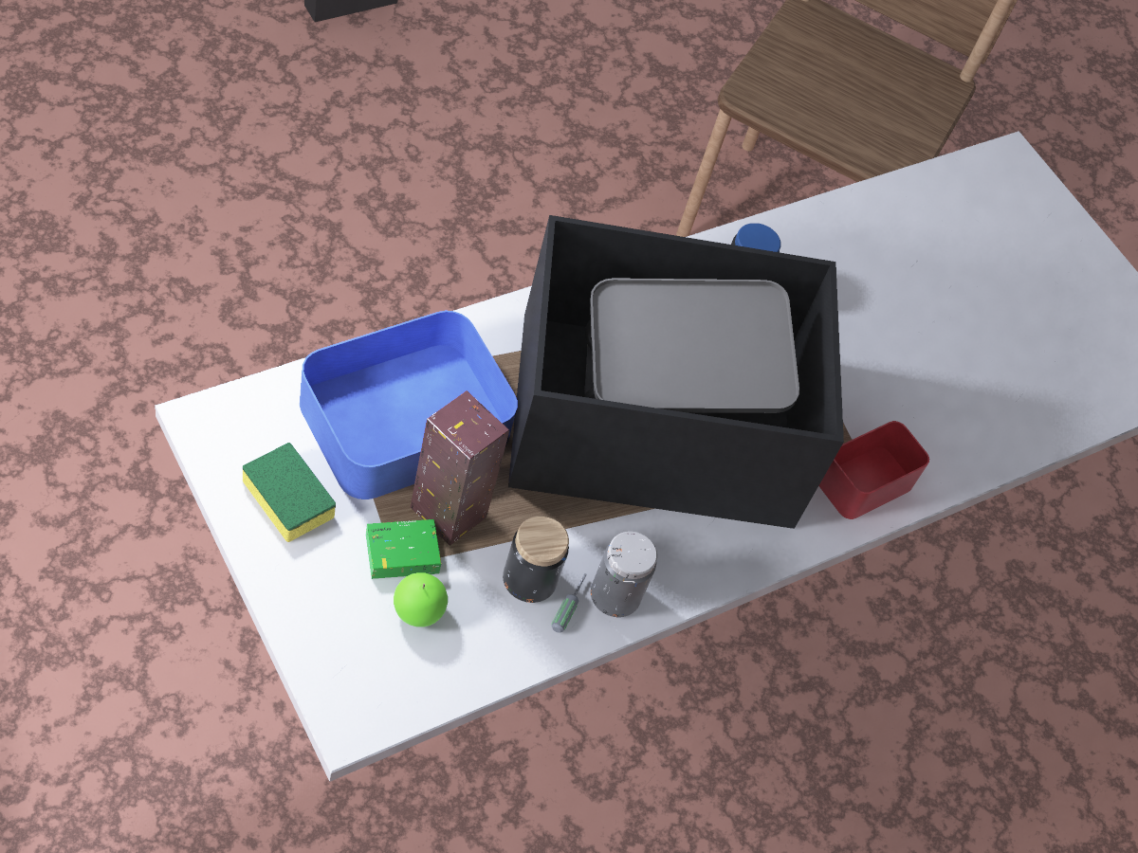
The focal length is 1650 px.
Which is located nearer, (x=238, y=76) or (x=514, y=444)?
(x=514, y=444)

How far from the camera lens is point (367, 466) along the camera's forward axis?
83.39 inches

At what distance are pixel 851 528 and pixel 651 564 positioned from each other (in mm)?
369

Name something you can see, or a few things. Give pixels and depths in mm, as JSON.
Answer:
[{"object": "sponge", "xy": [288, 492], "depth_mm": 2129}]

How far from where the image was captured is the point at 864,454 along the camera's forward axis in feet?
7.767

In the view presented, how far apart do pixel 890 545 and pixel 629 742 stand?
0.715m

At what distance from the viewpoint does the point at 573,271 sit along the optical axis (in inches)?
90.79

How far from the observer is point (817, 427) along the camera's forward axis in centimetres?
220.1

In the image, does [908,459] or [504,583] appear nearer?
[504,583]

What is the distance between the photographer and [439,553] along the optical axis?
2127 millimetres

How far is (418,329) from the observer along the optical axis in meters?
2.284

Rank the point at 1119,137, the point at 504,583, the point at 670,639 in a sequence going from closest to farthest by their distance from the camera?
1. the point at 504,583
2. the point at 670,639
3. the point at 1119,137

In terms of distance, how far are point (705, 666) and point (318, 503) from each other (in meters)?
1.176

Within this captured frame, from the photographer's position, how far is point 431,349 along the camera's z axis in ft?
7.663

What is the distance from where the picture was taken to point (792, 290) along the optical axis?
2.312 metres

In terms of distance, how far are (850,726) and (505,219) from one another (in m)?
1.326

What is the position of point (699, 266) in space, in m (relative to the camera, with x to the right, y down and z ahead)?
(0.180, -0.221, 2.282)

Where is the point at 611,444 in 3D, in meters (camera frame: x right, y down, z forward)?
(0.055, 0.024, 2.135)
